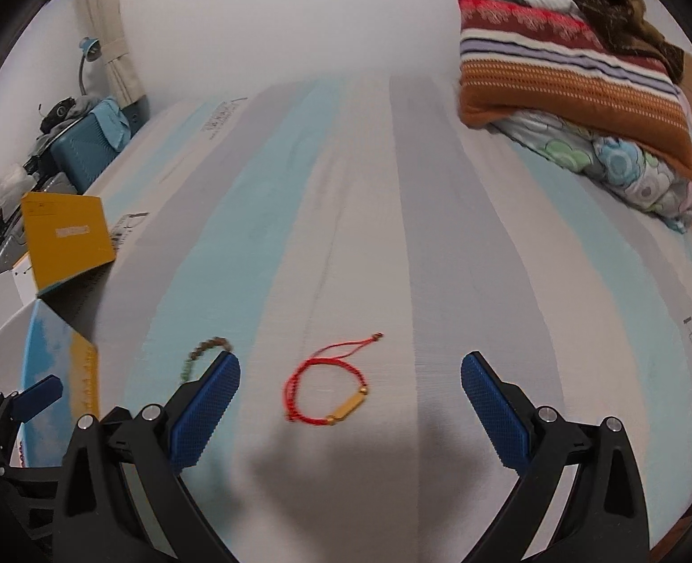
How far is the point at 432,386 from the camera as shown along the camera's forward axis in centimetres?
21.2

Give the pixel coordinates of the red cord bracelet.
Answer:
(331, 388)

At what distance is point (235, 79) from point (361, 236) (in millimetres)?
974

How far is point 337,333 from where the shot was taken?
25.2 centimetres

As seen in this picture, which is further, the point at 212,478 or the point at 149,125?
the point at 149,125

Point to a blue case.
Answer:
(85, 144)

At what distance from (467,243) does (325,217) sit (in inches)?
7.44

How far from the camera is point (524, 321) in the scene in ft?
0.791

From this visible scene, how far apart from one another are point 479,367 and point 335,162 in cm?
44.6

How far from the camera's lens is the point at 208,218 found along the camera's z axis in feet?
1.280

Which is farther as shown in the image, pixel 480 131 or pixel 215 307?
pixel 480 131

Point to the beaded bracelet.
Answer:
(201, 350)

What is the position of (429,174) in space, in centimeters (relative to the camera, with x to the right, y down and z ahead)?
(14.0, -18.1, 42.6)

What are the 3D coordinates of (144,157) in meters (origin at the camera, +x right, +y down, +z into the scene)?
(-0.632, -0.381, 0.622)

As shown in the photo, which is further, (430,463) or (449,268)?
(449,268)

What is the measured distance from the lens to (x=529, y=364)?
21.2cm

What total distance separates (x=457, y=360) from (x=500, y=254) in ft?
0.522

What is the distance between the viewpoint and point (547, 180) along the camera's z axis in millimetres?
425

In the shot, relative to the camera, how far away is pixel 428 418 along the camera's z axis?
196 millimetres

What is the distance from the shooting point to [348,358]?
0.770ft

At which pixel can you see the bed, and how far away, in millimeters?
(436, 189), 396 millimeters
